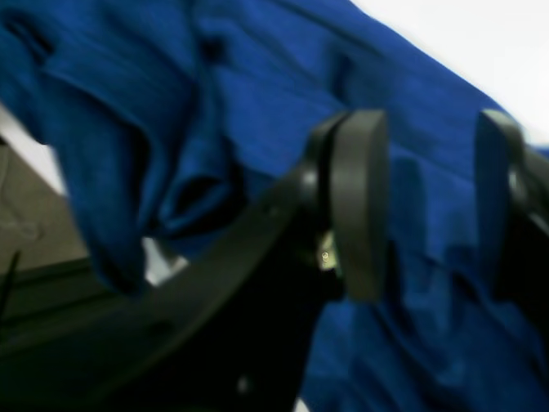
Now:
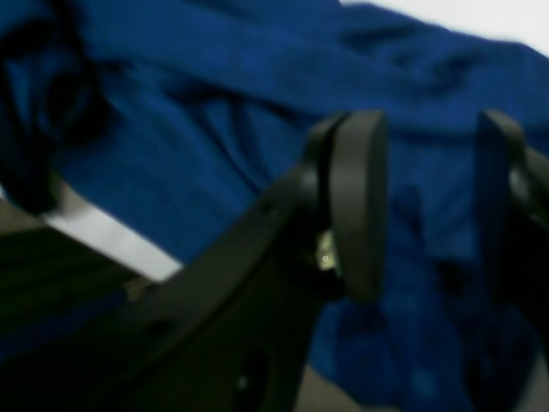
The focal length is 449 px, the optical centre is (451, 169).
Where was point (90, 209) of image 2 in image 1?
hidden
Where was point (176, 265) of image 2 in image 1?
hidden
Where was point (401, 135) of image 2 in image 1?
out of view
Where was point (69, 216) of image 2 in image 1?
hidden
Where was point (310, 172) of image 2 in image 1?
on the gripper
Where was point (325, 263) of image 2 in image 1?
on the gripper
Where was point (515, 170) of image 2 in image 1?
on the gripper
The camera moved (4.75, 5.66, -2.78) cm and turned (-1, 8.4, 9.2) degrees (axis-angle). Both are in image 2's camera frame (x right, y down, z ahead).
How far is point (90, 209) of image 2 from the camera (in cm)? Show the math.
In image 1: hidden, so can't triangulate
Estimated depth ≈ 22.2 cm
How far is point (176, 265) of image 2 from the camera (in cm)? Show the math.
In image 1: hidden, so can't triangulate
Estimated depth ≈ 21.8 cm
